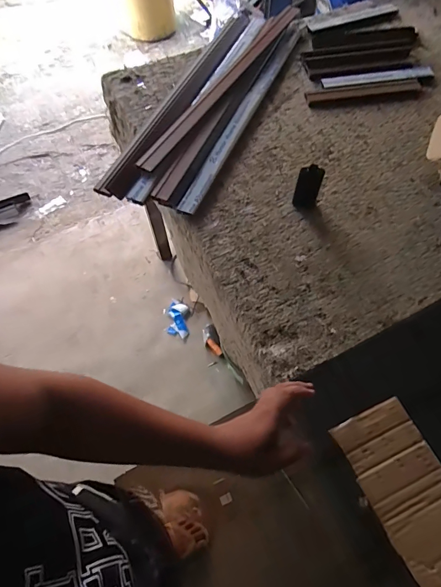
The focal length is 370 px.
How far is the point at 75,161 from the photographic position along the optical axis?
7.379 feet

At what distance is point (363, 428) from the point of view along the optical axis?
54.0cm

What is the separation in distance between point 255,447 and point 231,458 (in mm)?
33

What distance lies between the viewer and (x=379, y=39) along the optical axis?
98.3cm

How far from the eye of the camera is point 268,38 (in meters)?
0.962

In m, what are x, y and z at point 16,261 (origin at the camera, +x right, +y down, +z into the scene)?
(-0.896, -0.139, 1.633)

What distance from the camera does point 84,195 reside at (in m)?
2.067

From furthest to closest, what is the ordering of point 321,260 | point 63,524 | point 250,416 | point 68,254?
1. point 68,254
2. point 321,260
3. point 250,416
4. point 63,524

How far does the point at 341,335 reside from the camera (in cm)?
62.1

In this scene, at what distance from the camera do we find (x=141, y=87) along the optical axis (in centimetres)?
92.2

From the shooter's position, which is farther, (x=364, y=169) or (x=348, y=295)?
(x=364, y=169)

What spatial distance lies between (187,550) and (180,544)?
27 mm

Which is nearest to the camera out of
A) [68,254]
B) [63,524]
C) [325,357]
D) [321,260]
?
[63,524]

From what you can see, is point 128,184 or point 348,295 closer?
point 348,295

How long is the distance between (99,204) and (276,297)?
5.385 feet

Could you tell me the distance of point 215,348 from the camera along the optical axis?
1474 millimetres

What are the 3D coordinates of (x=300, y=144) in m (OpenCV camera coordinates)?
(0.179, -0.335, 0.834)

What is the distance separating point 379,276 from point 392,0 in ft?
3.045

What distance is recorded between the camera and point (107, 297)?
1592 mm

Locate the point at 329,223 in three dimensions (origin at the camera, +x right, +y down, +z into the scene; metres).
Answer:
(0.214, -0.137, 0.730)

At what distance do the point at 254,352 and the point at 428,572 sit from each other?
0.361 meters

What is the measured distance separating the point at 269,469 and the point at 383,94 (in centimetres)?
88.9
